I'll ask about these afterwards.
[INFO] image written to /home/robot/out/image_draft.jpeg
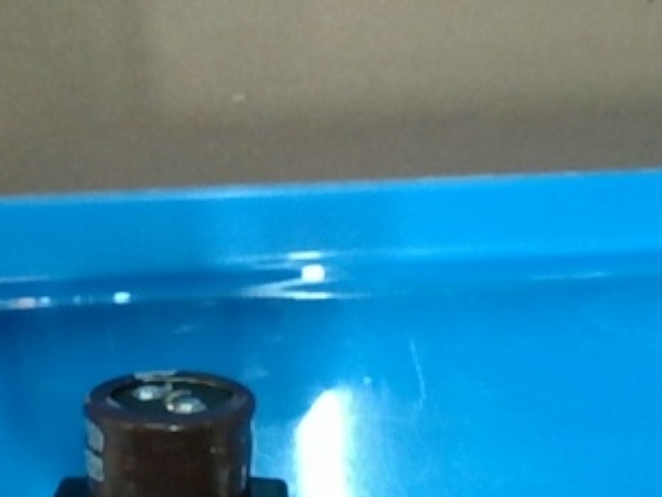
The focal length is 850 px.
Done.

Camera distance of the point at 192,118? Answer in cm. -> I'd estimate 16.9 cm.
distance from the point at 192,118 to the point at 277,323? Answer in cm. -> About 4.6 cm apart.
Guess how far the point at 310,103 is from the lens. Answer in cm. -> Approximately 17.4 cm.
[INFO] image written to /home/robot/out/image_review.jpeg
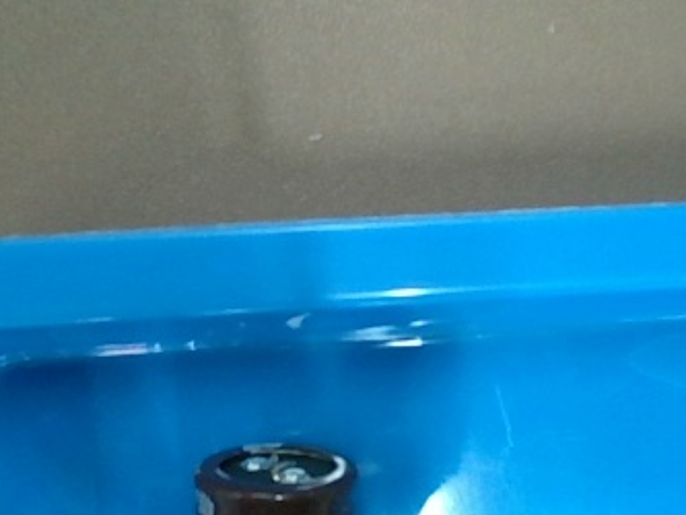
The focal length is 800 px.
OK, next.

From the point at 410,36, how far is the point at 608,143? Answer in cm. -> It's about 4.6 cm.
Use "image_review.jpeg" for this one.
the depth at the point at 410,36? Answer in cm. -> Roughly 16.1 cm.
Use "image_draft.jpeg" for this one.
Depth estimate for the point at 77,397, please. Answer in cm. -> 16.9 cm.
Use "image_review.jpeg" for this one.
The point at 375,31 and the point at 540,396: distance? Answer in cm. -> approx 8.1 cm
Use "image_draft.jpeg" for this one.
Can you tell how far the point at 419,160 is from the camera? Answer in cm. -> 18.0 cm, roughly.
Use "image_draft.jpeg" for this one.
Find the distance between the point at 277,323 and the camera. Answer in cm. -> That's 17.6 cm.
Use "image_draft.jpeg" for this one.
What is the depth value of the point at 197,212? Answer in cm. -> 14.0 cm or so.
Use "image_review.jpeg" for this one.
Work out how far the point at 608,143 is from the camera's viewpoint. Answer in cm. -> It's about 16.6 cm away.
